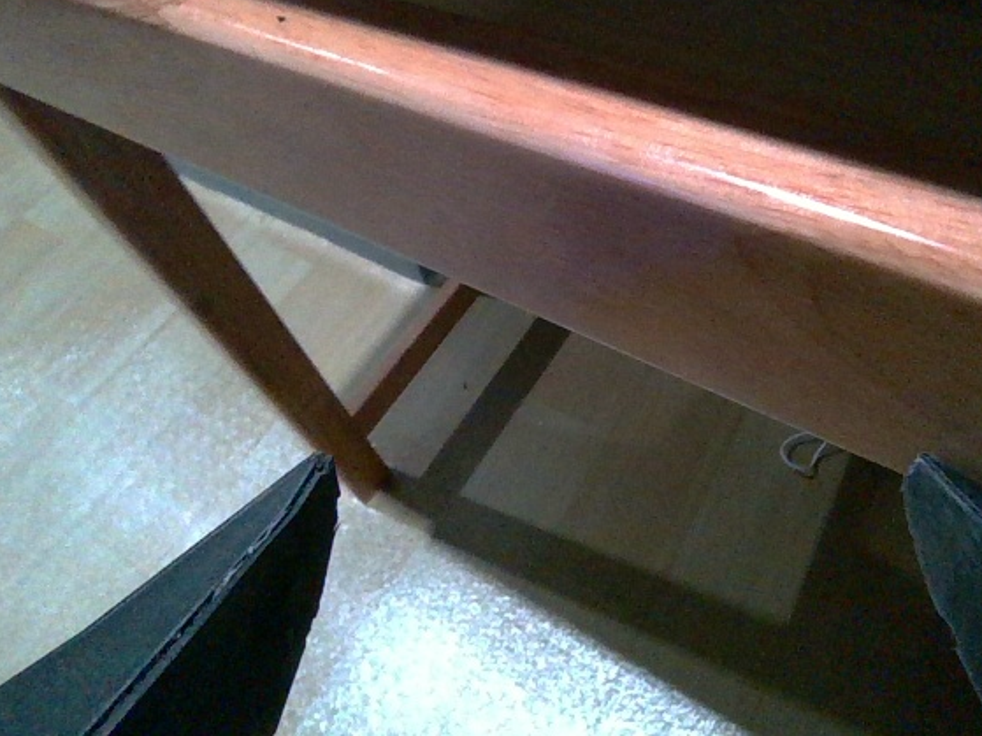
The side offset from the fingertips to the desk leg at (123,178) works out to 0.277 m left.
In the gripper's forward direction, the gap from the tips to the desk leg at (123,178) measures 0.337 m.
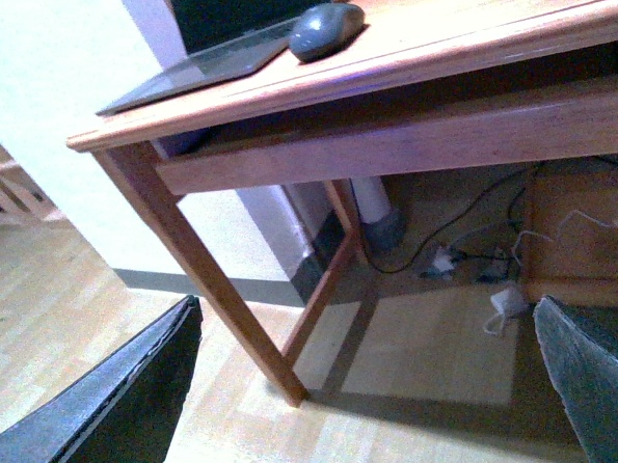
The side offset from the fingertips to the mouse works out to 0.013 m left.
In the gripper's forward direction, the gap from the tips to the mouse measures 0.317 m.
